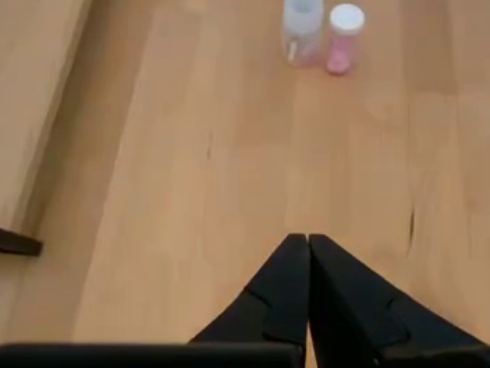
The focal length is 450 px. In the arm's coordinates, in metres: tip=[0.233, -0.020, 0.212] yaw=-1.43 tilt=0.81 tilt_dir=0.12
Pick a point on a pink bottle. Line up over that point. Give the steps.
Pink bottle: pixel (344, 39)
Going straight down, the gripper lands at: (276, 352)
Offset right in the image ~ 0.055 m
Offset up in the image ~ 0.224 m
Image right, in the arm's axes = (cos(yaw), sin(yaw)) = (cos(-1.43), sin(-1.43)) = (0.140, -0.990)
Image up, in the arm's axes = (-sin(yaw), cos(yaw)) = (0.990, 0.140)
Move = offset right * image right + offset up * image up = 0.055 * (0.140, -0.990) + 0.224 * (0.990, 0.140) = (0.229, -0.023) m
Goal = tip + move = (0.233, -0.020) + (0.229, -0.023) = (0.462, -0.043) m
Length of the move = sqrt(0.229**2 + (-0.023)**2) = 0.230 m
Lined up before moving (within 0.02 m)? 0.230 >= 0.02, so no
